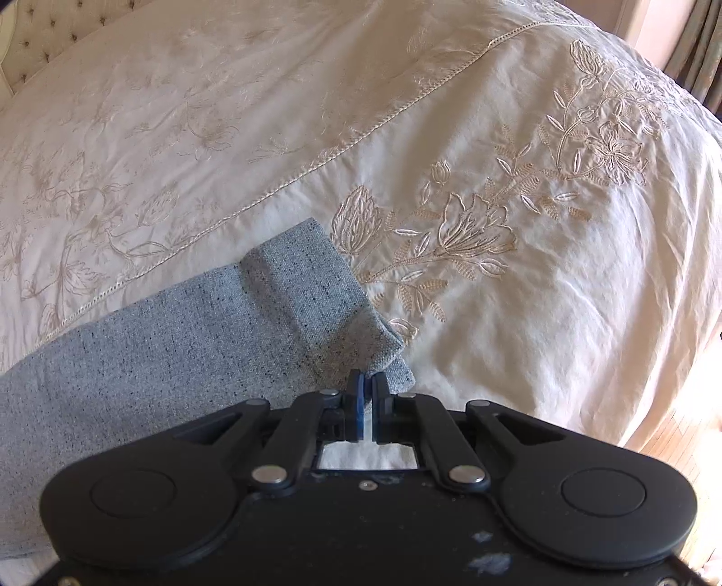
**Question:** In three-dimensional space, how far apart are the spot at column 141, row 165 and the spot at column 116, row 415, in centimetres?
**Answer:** 29.6 cm.

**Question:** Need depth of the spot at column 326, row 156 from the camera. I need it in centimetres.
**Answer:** 26.5 cm.

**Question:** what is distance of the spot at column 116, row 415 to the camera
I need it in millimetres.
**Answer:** 185 mm.

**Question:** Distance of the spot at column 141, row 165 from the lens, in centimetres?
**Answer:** 31.9 cm.

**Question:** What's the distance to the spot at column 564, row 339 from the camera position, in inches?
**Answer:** 7.3 in.

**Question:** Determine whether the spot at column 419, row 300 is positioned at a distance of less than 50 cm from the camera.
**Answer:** Yes.

